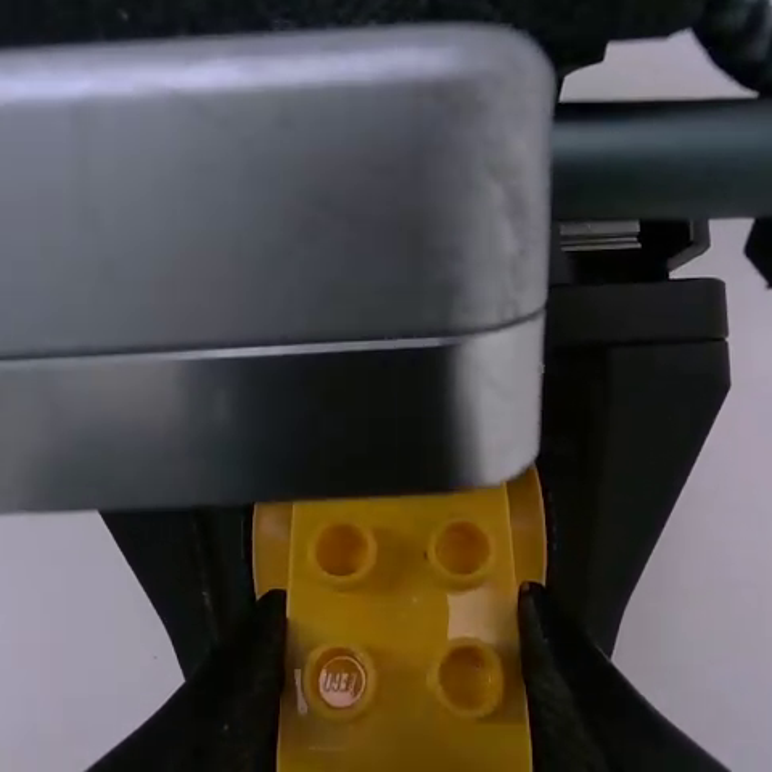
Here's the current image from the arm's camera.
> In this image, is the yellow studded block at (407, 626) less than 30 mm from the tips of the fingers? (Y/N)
Y
